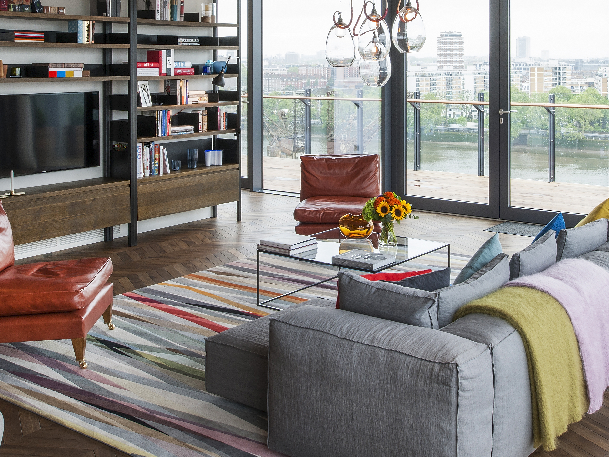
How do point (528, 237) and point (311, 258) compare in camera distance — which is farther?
point (528, 237)

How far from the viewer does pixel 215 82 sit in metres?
7.86

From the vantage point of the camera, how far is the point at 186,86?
7.61m

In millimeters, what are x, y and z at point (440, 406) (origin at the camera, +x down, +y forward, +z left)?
(572, 2756, -439)

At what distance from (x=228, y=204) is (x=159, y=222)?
3.81 feet

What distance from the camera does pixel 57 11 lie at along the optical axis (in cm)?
645

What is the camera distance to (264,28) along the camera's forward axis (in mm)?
9454

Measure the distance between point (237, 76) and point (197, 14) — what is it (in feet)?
2.23

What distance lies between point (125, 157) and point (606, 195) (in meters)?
4.13

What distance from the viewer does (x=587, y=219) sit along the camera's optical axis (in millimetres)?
4816

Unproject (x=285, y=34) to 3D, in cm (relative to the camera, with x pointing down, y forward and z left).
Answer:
(-214, 931, 21)

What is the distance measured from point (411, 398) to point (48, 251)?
15.1ft

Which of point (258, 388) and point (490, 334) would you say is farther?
point (258, 388)

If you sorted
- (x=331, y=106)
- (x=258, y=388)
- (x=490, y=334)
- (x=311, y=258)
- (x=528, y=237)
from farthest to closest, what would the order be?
1. (x=331, y=106)
2. (x=528, y=237)
3. (x=311, y=258)
4. (x=258, y=388)
5. (x=490, y=334)

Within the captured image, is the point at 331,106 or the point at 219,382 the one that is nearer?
the point at 219,382

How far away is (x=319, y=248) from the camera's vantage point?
5.34 meters

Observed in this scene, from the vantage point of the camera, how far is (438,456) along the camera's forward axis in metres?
2.79

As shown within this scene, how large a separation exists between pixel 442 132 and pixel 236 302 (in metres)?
3.84

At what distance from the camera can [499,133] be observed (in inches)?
313

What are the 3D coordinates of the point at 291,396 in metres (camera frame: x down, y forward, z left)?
(0.62, 3.15, 0.05)

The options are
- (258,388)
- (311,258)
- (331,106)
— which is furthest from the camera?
(331,106)

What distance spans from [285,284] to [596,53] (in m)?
3.58

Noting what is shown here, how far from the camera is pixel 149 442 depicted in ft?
11.3
